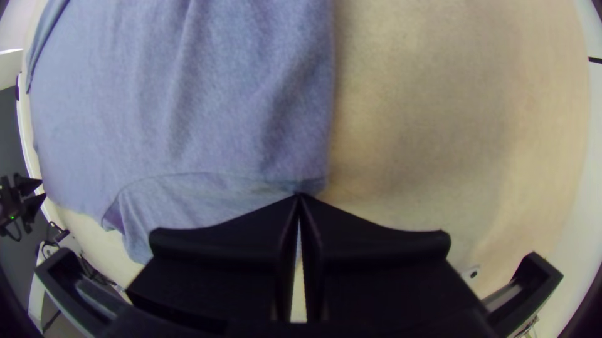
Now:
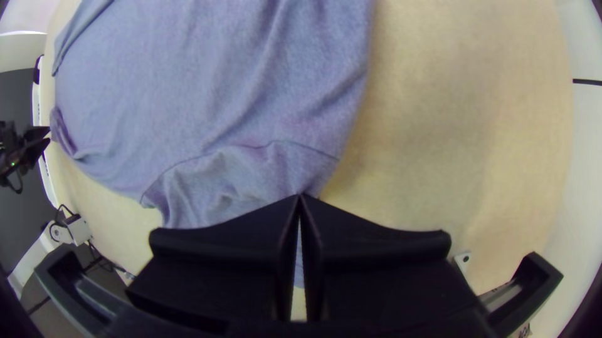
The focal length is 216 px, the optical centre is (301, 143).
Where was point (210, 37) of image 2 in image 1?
[133, 30]
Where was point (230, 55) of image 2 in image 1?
[151, 47]
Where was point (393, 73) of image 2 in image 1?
[371, 41]
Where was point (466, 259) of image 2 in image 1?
[475, 274]
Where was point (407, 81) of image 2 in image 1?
[394, 52]
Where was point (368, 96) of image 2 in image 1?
[333, 79]
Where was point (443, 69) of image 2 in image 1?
[448, 34]
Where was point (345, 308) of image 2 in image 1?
on the gripper
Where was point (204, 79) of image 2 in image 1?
[129, 82]
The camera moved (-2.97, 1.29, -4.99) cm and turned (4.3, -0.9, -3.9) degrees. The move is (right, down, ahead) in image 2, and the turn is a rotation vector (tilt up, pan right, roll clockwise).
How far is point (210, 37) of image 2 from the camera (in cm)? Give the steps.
Match in image 1: (133, 30)
Lens distortion: too large to triangulate
Depth by eye ≈ 15.3 cm
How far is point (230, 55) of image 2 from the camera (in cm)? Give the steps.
Match in image 1: (151, 47)
Lens distortion: too large to triangulate
Depth by eye ≈ 15.4 cm
